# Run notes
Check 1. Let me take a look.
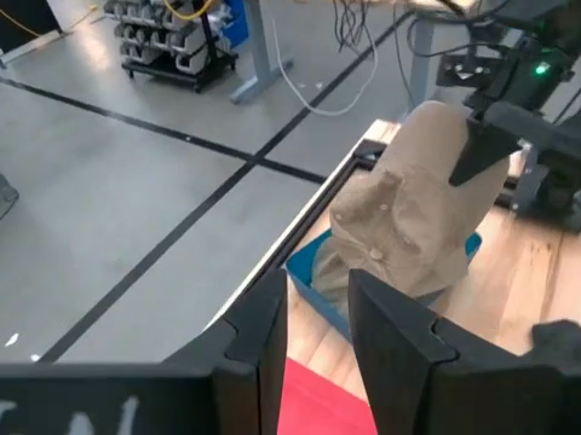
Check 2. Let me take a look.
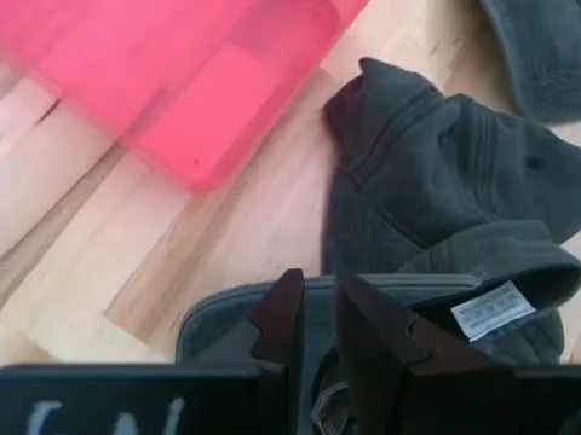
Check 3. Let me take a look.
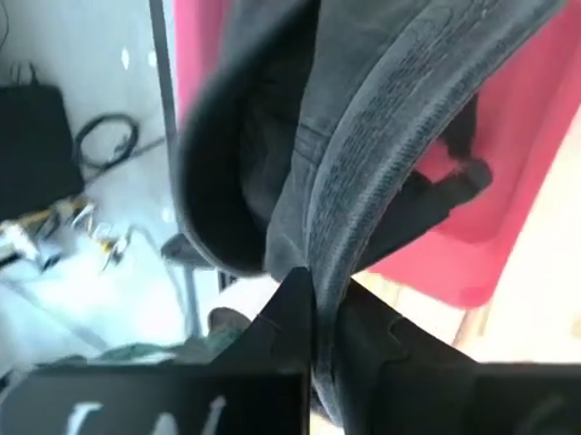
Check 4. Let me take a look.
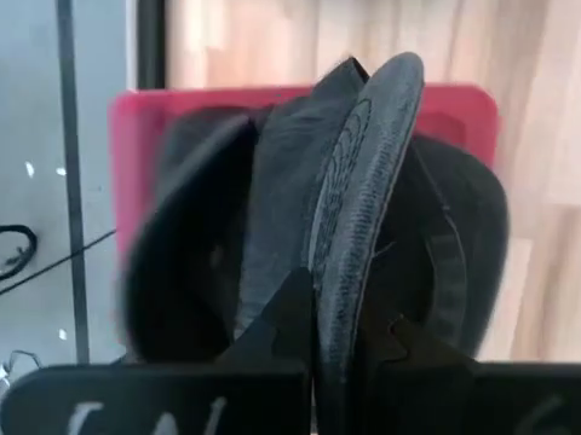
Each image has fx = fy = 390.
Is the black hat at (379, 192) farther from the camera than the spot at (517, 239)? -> no
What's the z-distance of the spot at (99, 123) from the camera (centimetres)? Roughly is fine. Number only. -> 140
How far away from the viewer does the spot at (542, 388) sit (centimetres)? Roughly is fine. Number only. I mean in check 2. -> 3
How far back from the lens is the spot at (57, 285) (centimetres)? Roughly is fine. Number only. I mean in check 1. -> 184
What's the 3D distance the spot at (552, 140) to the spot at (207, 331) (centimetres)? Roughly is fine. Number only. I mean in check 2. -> 24
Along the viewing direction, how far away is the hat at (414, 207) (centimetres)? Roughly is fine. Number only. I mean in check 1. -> 46
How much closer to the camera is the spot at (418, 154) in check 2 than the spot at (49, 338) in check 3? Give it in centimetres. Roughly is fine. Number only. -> 327
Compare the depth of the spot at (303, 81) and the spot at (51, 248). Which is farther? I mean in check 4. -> spot at (51, 248)
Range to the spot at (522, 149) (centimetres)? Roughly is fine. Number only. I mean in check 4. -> 26
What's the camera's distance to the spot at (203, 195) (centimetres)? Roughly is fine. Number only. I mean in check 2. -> 23
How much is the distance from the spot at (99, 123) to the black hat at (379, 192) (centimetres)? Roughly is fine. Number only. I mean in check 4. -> 153
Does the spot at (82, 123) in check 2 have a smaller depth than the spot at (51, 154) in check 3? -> yes
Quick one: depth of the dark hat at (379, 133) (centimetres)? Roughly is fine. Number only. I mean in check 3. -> 8
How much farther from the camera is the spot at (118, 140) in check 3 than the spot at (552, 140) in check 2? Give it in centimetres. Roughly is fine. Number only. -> 155
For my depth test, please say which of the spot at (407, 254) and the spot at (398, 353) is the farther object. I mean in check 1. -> spot at (407, 254)
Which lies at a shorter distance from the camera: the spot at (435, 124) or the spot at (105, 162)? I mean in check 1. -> spot at (435, 124)
